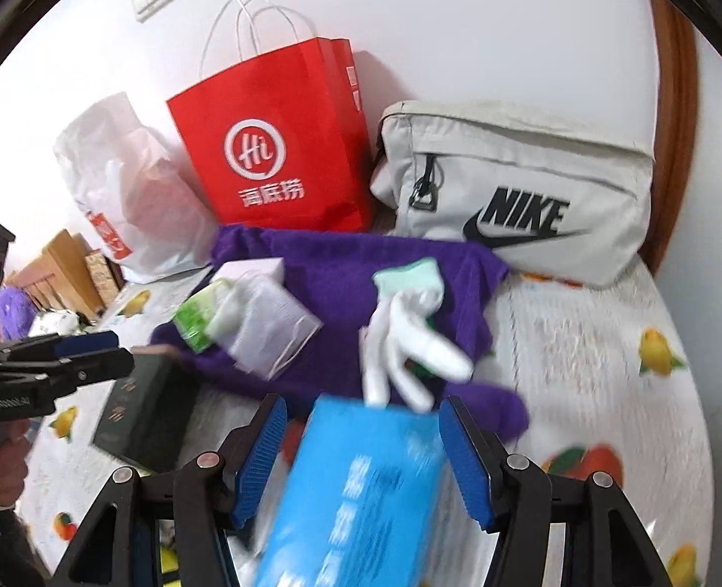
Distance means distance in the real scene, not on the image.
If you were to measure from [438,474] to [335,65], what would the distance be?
0.398 metres

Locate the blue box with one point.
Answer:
(351,510)

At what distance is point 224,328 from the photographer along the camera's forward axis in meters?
0.306

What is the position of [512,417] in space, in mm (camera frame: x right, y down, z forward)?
(114, 91, 197)

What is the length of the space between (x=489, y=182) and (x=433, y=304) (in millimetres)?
138

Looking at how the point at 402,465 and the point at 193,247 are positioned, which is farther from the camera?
the point at 193,247

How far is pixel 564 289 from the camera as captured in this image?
0.973ft

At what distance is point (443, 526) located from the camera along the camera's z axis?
6.34 inches

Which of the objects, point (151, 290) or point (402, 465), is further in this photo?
point (151, 290)

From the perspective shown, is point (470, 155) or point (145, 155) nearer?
point (470, 155)

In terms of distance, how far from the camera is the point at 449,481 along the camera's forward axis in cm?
18.5

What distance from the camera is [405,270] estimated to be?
1.088 ft

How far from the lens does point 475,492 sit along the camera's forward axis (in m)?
0.068

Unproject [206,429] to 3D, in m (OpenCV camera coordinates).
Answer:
(-0.151, 0.128, 0.249)

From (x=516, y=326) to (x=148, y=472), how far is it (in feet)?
1.213

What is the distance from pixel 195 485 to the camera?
5.8cm

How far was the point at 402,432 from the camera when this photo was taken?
16.5cm

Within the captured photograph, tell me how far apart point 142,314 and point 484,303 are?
0.493 meters
